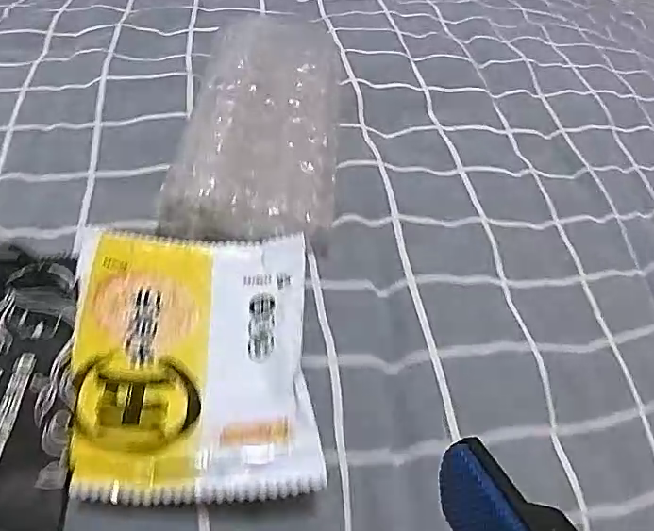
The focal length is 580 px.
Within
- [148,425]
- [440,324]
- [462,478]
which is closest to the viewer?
[462,478]

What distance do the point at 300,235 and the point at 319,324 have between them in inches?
1.44

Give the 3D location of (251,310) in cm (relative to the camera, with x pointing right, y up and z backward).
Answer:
(-2.8, -1.7, -21.2)

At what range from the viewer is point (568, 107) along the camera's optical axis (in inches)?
14.74

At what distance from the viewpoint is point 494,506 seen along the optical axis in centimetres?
9.2

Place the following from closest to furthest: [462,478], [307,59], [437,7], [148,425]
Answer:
[462,478] → [148,425] → [307,59] → [437,7]

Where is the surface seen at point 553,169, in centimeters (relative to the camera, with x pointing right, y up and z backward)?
(13.7, 5.7, -32.7)

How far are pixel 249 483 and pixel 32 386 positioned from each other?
0.082 m

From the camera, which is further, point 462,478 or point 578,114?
point 578,114

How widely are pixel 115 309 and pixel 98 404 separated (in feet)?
0.131

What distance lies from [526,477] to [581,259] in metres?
0.129

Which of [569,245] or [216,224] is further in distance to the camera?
[569,245]

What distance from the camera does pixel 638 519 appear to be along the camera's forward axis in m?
0.196

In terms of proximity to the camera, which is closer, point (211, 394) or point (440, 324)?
point (211, 394)

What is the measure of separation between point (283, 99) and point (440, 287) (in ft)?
0.363

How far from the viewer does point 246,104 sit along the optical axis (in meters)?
0.257

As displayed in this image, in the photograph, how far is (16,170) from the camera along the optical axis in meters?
0.254

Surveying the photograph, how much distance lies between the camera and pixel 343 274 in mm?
244

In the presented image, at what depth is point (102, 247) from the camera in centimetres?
21.4

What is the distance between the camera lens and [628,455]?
0.696 feet

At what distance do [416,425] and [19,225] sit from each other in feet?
0.616

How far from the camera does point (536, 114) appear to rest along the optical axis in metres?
0.362

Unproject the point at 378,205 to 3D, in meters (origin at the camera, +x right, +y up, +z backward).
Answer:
(0.025, 0.029, -0.278)
